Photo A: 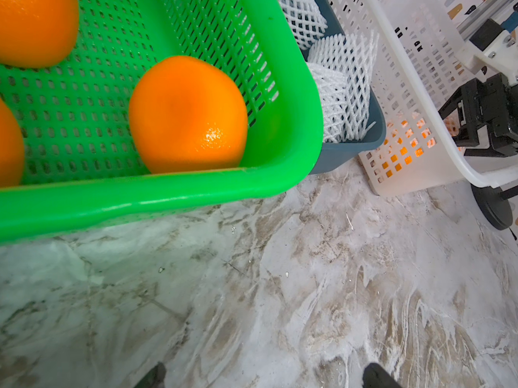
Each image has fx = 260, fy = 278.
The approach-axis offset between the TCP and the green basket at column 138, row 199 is 2cm.
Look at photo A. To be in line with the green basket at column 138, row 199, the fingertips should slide 4cm left.
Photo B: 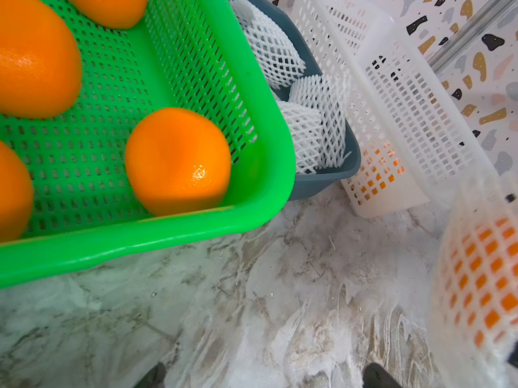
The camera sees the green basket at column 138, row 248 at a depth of 11cm.
